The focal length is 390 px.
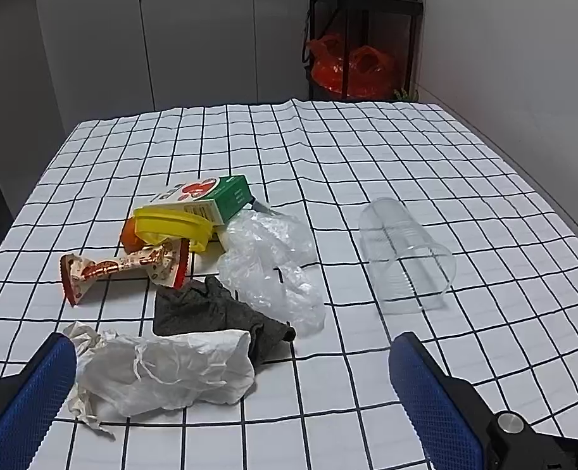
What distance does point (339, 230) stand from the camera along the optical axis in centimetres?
39.2

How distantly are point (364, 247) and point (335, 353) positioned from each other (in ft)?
0.417

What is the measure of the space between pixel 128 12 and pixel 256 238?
1072mm

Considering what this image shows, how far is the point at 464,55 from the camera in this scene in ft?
2.318

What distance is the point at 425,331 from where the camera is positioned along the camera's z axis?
29.6cm

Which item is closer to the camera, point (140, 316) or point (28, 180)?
point (140, 316)

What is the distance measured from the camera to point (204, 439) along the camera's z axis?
221 millimetres

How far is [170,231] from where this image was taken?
307 mm

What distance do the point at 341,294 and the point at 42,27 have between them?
1.264 meters

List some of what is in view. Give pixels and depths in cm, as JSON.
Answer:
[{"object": "yellow lid", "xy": [170, 225], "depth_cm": 30.7}, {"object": "small carton", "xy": [211, 196], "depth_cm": 32.8}, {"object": "dark rag", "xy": [211, 310], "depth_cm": 25.7}, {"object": "white checked cloth", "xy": [325, 440], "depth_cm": 22.4}, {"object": "red-patterned wrapper", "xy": [114, 266], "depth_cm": 29.4}]

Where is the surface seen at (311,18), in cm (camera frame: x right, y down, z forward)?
(9.1, -67.5, 108.6)

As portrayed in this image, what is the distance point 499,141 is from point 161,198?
624mm

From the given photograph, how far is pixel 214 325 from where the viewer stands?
252mm

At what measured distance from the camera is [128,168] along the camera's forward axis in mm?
482

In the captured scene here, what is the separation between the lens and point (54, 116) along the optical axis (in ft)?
3.638

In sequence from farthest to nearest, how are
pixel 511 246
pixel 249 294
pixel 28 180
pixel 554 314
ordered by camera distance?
1. pixel 28 180
2. pixel 511 246
3. pixel 554 314
4. pixel 249 294

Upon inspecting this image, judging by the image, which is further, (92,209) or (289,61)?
(289,61)

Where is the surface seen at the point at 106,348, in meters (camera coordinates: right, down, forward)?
(-0.101, 0.064, 0.194)
